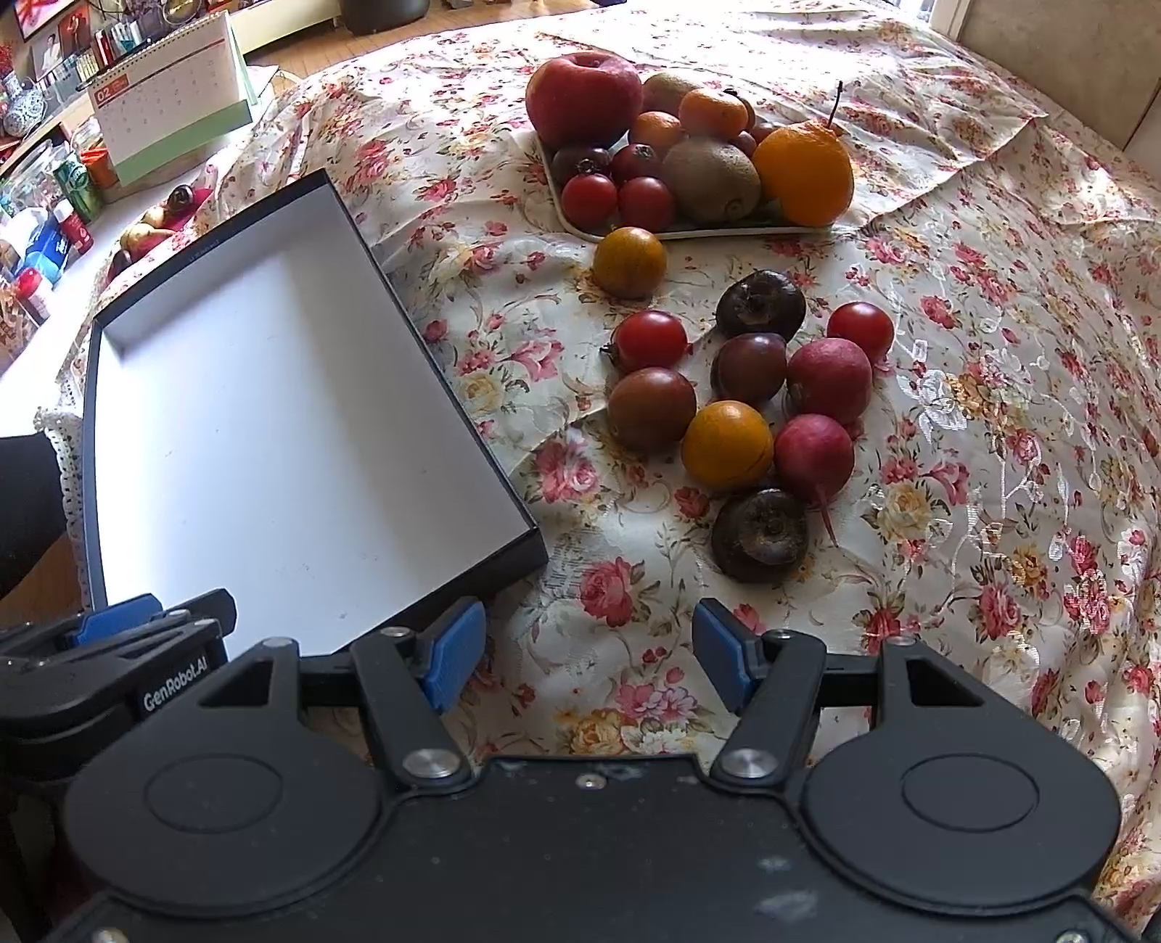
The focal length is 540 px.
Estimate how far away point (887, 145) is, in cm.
36.5
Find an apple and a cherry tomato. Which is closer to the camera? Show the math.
Apple: pixel (582, 96), depth: about 26.7 cm
Cherry tomato: pixel (651, 339), depth: about 23.4 cm
Compare the depths: 23.4 < 26.7
Closer: cherry tomato
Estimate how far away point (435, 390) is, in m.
0.26
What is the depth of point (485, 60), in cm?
42.0
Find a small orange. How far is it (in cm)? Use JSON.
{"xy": [630, 257], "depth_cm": 25.6}
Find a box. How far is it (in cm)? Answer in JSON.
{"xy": [280, 447], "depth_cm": 24.8}
